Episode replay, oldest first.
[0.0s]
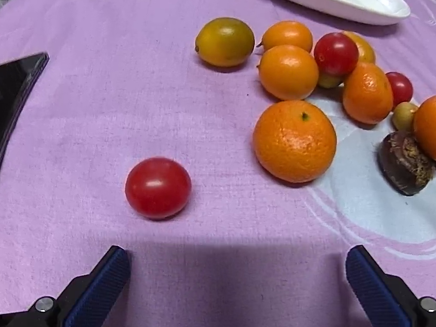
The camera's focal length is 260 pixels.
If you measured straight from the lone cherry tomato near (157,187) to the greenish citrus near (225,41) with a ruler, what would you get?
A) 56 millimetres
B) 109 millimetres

B)

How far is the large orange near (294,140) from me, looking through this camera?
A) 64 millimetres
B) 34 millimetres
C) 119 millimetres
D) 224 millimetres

C)

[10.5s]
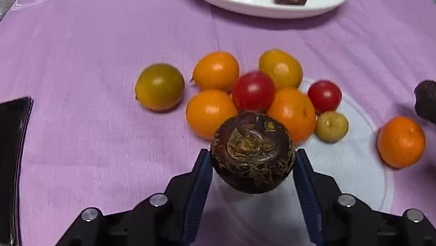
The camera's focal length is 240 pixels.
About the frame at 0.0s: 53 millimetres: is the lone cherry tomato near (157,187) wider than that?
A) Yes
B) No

B)

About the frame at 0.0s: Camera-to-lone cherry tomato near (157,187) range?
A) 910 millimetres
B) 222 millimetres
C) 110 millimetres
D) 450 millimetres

C)

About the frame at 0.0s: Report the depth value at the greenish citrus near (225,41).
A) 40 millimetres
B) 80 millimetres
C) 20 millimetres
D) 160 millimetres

D)

